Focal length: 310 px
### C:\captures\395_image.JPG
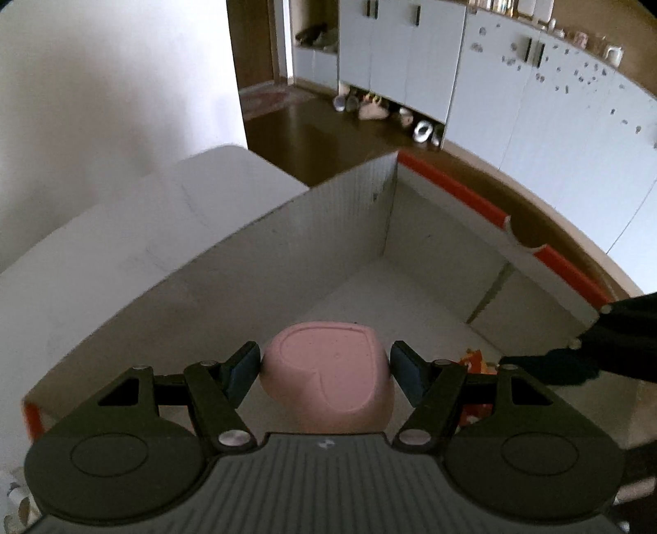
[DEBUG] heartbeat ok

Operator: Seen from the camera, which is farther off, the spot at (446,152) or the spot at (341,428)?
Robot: spot at (446,152)
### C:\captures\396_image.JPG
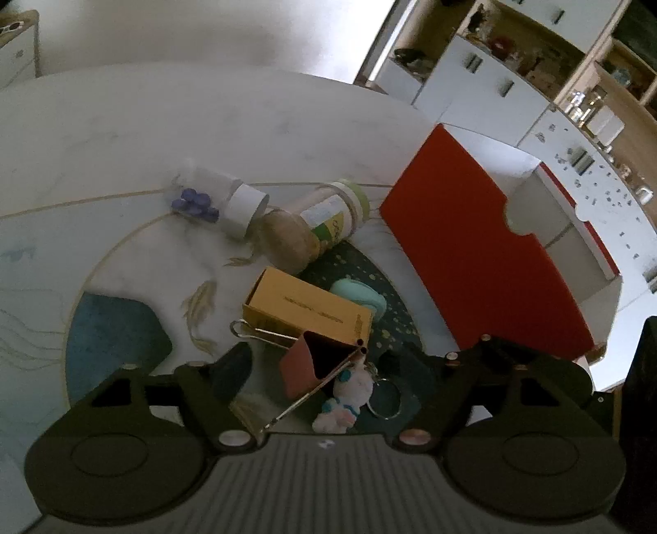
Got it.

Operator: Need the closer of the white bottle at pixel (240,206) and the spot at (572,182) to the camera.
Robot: white bottle at pixel (240,206)
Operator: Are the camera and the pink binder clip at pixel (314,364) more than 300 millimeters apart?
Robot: no
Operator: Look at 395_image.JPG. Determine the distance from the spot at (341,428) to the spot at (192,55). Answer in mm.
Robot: 1080
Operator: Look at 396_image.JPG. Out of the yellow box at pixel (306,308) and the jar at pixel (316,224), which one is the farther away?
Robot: jar
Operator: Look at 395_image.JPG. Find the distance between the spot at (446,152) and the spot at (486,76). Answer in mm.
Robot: 575
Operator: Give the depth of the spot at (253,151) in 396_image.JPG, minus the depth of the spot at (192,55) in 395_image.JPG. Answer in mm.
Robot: -461
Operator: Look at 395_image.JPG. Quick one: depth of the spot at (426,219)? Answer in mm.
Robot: 181
